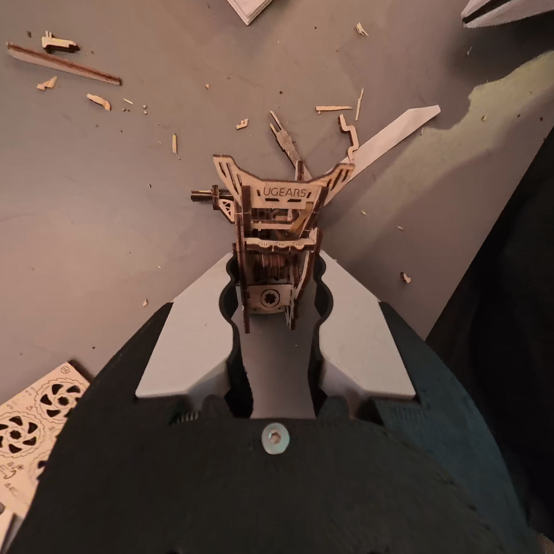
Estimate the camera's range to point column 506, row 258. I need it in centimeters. 20.1 cm
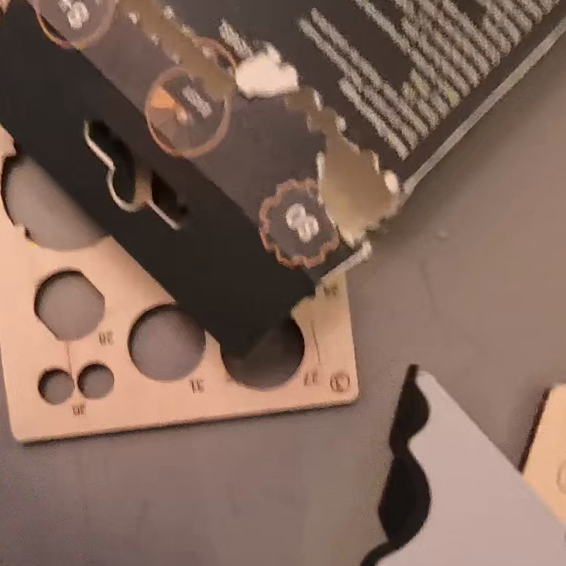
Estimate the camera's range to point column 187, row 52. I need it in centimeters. 14.0 cm
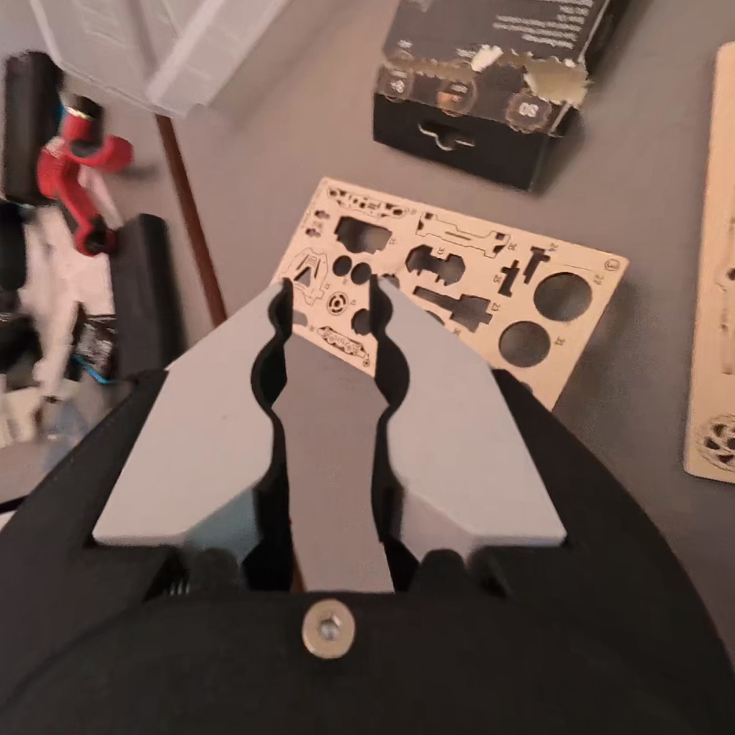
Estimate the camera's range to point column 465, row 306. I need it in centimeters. 22.0 cm
